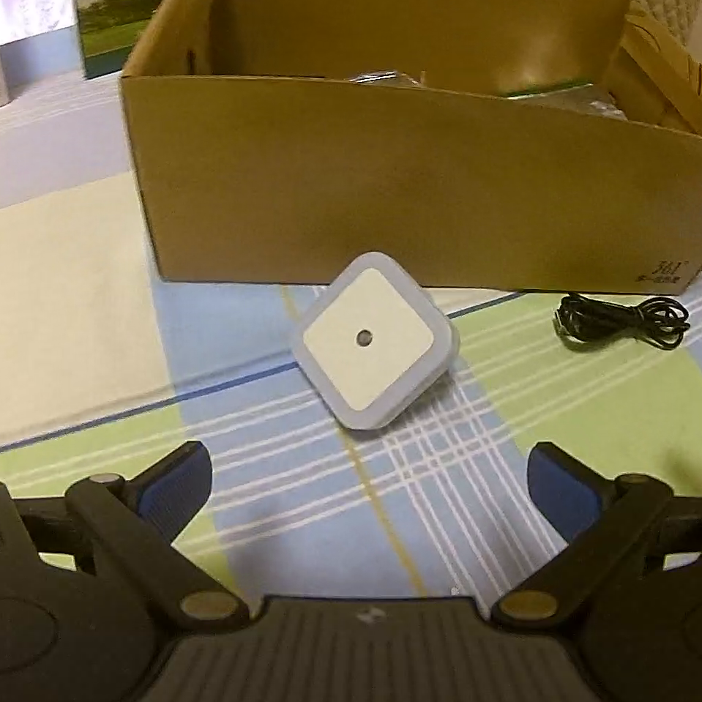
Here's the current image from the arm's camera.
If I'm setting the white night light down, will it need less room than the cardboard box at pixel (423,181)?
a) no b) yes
b
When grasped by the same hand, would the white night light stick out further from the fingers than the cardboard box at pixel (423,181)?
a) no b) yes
a
